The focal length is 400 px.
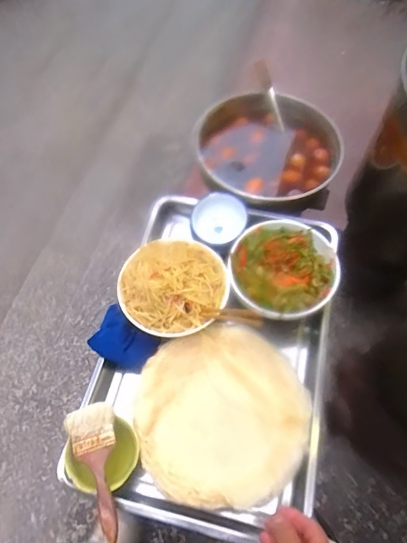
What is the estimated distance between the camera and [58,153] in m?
1.96

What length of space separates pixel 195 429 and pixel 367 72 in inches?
68.19

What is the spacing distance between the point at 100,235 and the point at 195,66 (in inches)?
45.02

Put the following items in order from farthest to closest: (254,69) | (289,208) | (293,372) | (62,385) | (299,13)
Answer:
1. (299,13)
2. (62,385)
3. (254,69)
4. (289,208)
5. (293,372)

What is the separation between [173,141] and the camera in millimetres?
1633

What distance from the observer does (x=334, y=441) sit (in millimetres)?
981

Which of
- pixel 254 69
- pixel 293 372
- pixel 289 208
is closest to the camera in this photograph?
pixel 293 372

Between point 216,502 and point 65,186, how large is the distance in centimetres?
156.7

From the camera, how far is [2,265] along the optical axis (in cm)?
161.5

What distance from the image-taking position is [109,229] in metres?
1.54

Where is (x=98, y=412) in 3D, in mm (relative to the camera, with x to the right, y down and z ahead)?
(-166, 222, 631)

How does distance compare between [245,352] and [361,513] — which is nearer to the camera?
[245,352]

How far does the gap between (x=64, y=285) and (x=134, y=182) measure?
0.49m

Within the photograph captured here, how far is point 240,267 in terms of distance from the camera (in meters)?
0.75

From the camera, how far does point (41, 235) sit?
5.455 ft

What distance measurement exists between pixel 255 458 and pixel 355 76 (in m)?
1.70

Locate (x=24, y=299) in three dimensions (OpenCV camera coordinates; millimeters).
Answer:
(-673, 106, 1499)

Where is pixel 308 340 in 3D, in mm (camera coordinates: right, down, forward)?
(199, 131, 759)

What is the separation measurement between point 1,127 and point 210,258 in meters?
1.93

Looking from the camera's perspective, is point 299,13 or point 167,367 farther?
point 299,13

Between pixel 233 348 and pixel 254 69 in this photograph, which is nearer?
pixel 233 348

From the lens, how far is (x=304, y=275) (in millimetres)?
742

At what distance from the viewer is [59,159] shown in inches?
76.12
